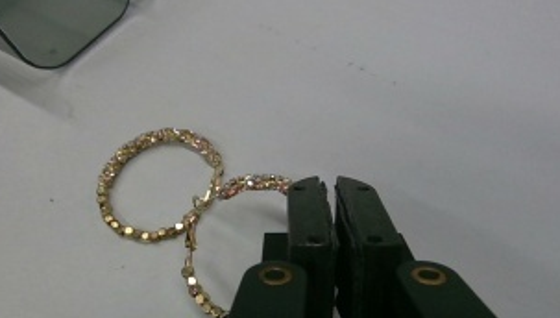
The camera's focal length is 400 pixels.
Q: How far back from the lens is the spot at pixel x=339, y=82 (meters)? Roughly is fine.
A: roughly 0.16 meters
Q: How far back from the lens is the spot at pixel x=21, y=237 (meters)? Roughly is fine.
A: roughly 0.14 meters
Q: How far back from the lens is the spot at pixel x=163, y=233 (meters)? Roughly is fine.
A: roughly 0.13 meters
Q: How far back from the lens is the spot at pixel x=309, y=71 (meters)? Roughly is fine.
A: roughly 0.17 meters
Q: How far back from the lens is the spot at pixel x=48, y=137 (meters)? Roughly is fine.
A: roughly 0.16 meters
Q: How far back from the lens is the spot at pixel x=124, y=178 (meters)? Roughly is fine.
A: roughly 0.14 meters
